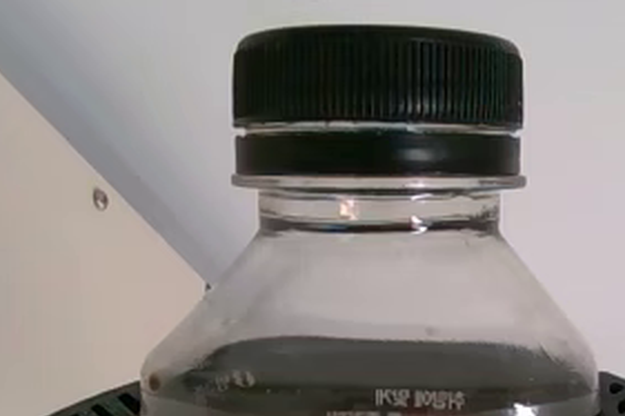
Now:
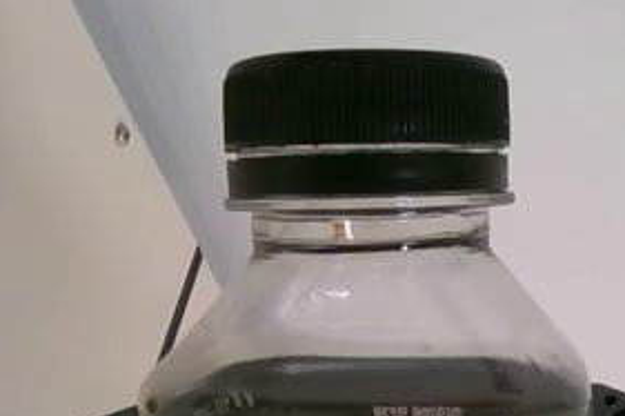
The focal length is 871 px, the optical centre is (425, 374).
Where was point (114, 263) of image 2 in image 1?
[127, 323]
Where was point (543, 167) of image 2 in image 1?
hidden
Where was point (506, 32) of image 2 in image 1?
out of view
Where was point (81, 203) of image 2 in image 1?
[78, 276]
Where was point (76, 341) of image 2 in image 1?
hidden
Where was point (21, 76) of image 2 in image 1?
out of view
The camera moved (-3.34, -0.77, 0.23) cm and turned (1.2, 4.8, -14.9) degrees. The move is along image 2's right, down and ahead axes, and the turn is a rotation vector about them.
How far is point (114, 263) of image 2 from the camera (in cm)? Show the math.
In image 1: (127, 323)
Lens distortion: small
Without the rotation = (127, 323) rotated by (-1.2, -4.8, 14.9) degrees = (66, 253)
Shift in x = 66 - 114 = -48 px
Pixels from centre = 66 - 425 = -359 px
Depth = (focal length × move right - pixels from centre × move ahead) / shift = (871 × (-3.34) - (-359) × 0.23) / (-48) = (-2909.14 - (-82.57)) / (-48) = -2826.57 / (-48) = 58.9 cm
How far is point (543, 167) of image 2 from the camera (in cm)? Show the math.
In image 1: hidden, so can't triangulate
Depth ≈ 61.0 cm
